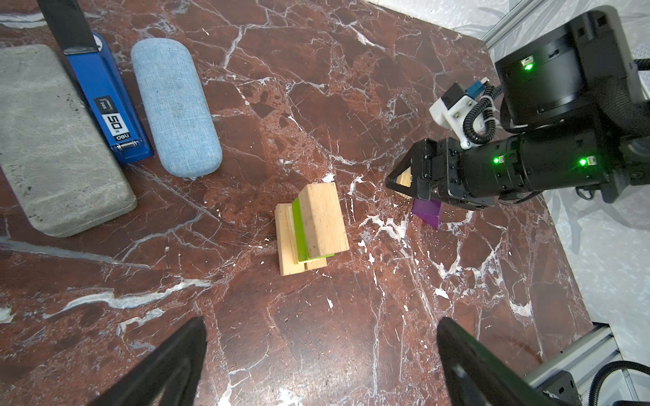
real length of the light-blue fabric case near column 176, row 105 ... 15.7 cm
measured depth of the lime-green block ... 23.4 cm
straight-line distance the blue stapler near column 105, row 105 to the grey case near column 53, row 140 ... 4.9 cm
